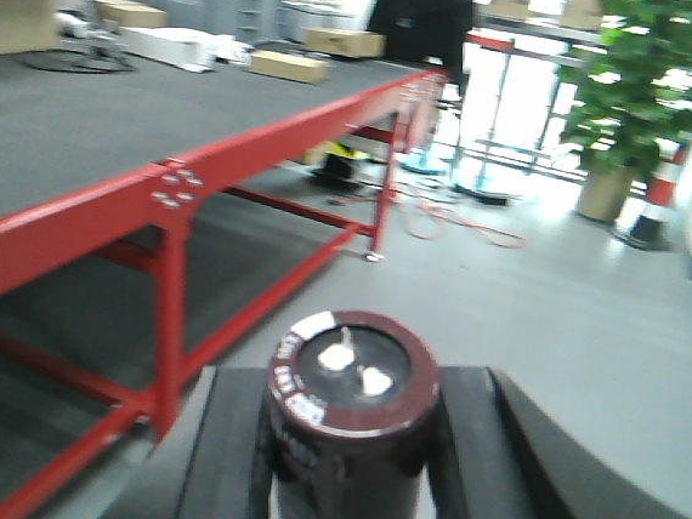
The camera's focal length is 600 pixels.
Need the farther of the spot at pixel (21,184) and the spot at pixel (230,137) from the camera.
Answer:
The spot at pixel (230,137).
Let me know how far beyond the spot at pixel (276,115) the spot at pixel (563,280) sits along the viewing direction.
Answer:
0.99 metres.
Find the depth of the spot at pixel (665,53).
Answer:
2.68 metres.
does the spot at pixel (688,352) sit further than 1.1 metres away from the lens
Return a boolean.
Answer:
True
